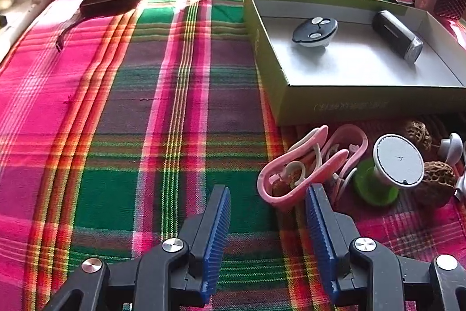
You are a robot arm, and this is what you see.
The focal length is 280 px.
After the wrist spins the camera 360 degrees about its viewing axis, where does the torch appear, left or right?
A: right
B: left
A
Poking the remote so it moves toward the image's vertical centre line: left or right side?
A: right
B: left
A
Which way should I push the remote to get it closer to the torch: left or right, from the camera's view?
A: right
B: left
A
